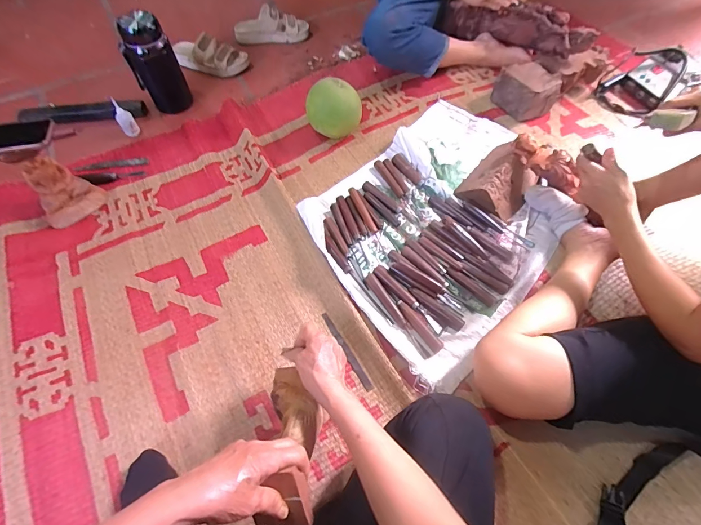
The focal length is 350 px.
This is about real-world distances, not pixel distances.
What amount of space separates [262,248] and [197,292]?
0.153m

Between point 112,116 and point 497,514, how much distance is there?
1.101 meters

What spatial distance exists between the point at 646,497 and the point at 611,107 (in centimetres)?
92.0

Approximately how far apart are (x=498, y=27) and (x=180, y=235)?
3.381ft

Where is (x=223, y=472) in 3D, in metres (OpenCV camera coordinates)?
(-0.125, 0.207, 0.343)

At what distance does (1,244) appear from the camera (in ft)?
2.214

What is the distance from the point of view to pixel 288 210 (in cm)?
75.4

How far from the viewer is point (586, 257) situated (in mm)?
686

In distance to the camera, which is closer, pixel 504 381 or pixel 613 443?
pixel 504 381

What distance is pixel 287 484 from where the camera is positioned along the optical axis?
0.380 meters

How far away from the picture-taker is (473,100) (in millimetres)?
970

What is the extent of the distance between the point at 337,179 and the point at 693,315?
67.0 centimetres

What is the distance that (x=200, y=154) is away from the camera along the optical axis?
2.774ft

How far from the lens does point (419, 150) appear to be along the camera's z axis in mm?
837

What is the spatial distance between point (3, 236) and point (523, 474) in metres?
1.035

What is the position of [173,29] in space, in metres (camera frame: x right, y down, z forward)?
(-0.516, -0.679, 1.017)

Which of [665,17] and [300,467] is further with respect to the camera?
[665,17]

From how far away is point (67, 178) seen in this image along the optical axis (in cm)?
70.6

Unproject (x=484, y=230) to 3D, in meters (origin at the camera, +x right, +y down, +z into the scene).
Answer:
(0.294, -0.071, 0.762)

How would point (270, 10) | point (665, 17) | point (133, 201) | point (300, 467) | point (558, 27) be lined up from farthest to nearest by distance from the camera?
point (665, 17) → point (270, 10) → point (558, 27) → point (133, 201) → point (300, 467)

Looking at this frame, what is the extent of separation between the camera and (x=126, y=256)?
71.1 cm

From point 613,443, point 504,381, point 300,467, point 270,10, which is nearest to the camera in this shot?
point 300,467

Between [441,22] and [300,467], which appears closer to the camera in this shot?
[300,467]
